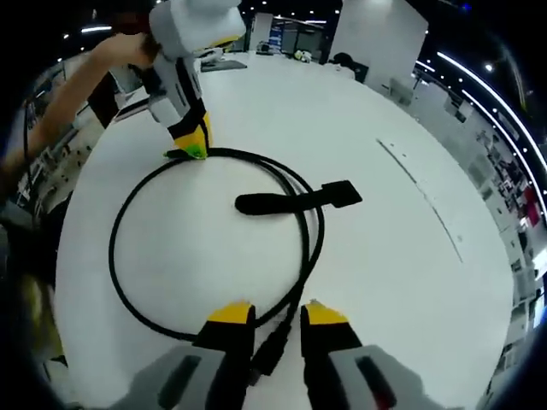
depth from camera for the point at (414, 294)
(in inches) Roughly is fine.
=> 5 inches.
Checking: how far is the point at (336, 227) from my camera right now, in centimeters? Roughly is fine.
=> 17 centimeters.
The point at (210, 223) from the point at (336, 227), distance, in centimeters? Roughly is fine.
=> 12 centimeters.
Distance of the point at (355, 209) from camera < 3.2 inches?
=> No.
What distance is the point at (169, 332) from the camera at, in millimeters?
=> 94 millimeters.
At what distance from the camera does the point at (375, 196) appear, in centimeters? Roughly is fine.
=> 21 centimeters.
